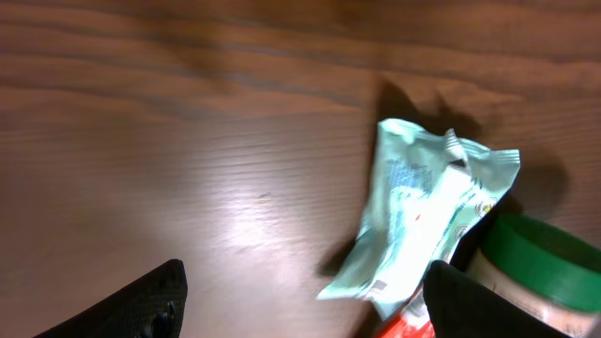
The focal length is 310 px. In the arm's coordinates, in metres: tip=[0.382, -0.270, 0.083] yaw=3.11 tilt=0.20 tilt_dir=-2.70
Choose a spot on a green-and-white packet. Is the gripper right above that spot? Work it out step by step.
Green-and-white packet: at (443, 178)
Spot straight below the gripper: (273, 174)
Gap right in the image: about 0.081 m
Gap up in the image: about 0.008 m
Image right, in the arm's axes = (cos(yaw), sin(yaw)) = (cos(3.11), sin(3.11)) = (-1.000, 0.032)
Image up, in the arm's axes = (-sin(yaw), cos(yaw)) = (-0.032, -1.000)
Move = gap right * image right + gap up * image up = 0.081 * (-1.000, 0.032) + 0.008 * (-0.032, -1.000) = (-0.081, -0.005) m
Goal = tip + move = (0.382, -0.270) + (-0.081, -0.005) = (0.301, -0.275) m
Distance to move = sqrt((-0.081)^2 + (-0.005)^2) = 0.081 m
Lined up (within 0.02 m)? 0.081 >= 0.02, so no
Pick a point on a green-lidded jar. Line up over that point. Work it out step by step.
Green-lidded jar: at (535, 264)
Spot straight below the gripper: (273, 174)
Gap right in the image: about 0.138 m
Gap up in the image: about -0.042 m
Image right, in the arm's axes = (cos(yaw), sin(yaw)) = (cos(3.11), sin(3.11)) = (-1.000, 0.032)
Image up, in the arm's axes = (-sin(yaw), cos(yaw)) = (-0.032, -1.000)
Move = gap right * image right + gap up * image up = 0.138 * (-1.000, 0.032) + (-0.042) * (-0.032, -1.000) = (-0.137, 0.046) m
Goal = tip + move = (0.382, -0.270) + (-0.137, 0.046) = (0.245, -0.224) m
Distance to move = sqrt((-0.137)^2 + 0.046^2) = 0.145 m
Lined up before the move (within 0.02 m)? 0.145 >= 0.02, so no
